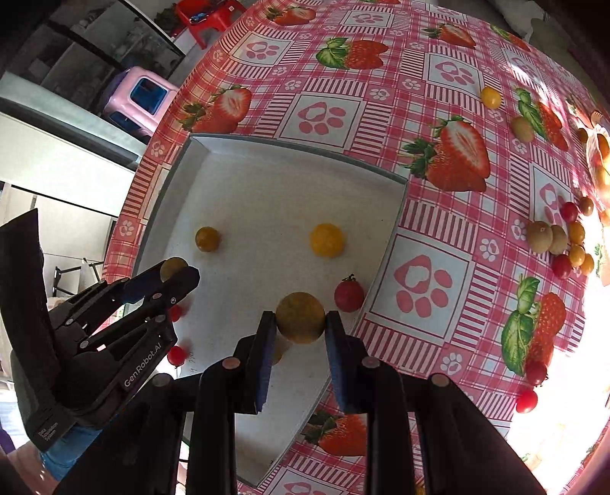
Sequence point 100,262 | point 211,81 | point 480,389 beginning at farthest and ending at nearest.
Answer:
point 100,262
point 211,81
point 480,389

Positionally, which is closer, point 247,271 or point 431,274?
point 431,274

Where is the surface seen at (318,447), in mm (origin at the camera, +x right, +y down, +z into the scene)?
(17, 166, 158)

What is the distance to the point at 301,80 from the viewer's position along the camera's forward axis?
0.206m

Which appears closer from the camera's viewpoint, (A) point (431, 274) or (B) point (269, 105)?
(A) point (431, 274)

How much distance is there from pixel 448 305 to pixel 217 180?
0.762 feet

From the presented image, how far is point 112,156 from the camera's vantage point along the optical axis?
2.840 ft

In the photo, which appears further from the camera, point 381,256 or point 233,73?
point 233,73

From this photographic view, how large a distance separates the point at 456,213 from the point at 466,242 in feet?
0.079

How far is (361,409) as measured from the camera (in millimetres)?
63

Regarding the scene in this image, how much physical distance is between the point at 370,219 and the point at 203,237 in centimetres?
13.6

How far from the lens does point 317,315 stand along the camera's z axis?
11.1 centimetres

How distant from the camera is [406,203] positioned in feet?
0.538

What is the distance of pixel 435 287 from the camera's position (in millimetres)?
150

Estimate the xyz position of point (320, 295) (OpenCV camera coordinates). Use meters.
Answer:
(0.016, 0.026, 0.171)

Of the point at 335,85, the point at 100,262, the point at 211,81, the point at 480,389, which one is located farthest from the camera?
the point at 100,262

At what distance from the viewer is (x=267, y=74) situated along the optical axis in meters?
0.222

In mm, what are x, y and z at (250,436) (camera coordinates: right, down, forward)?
(-47, 168, 173)

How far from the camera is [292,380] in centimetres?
16.9

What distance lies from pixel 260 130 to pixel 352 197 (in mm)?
121

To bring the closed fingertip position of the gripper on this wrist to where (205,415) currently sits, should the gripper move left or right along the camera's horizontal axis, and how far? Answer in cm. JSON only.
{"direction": "left", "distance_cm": 2.7}

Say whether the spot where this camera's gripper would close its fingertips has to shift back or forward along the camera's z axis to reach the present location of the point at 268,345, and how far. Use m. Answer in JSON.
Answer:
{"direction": "back", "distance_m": 0.038}

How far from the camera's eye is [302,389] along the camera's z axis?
0.544 ft

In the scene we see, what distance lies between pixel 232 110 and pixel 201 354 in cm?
26.5

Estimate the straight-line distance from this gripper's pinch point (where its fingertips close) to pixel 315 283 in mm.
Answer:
49

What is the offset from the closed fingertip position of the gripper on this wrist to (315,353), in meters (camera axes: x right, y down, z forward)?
(0.011, 0.034, 0.037)

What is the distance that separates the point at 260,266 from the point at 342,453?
0.598ft
